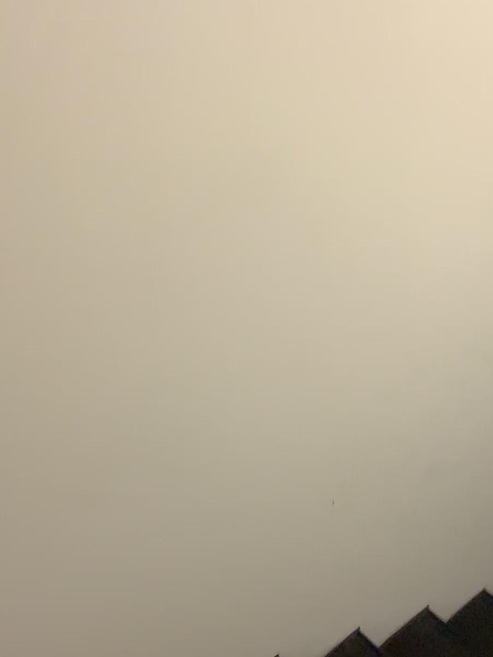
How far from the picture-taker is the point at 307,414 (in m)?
1.77

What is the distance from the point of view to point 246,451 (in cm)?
169

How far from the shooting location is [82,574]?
1.54 meters

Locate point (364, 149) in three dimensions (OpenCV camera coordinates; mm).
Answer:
(209, -315, 1548)

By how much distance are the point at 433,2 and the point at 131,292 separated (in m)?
0.72

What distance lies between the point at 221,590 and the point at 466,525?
3.07 ft

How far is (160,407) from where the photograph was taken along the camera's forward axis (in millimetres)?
1488

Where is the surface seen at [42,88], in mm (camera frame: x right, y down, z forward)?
(-257, -302, 1117)

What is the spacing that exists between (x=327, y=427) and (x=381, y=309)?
0.90ft

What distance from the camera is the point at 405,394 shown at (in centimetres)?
197

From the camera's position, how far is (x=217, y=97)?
1.30 metres

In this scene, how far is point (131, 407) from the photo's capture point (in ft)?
4.74

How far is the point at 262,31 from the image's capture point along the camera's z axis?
4.26 ft

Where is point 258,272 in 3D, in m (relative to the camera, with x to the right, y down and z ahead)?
(0.02, -0.10, 1.50)

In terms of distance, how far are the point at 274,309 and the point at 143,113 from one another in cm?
47

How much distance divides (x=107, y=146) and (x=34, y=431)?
17.6 inches

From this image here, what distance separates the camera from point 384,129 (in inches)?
61.4
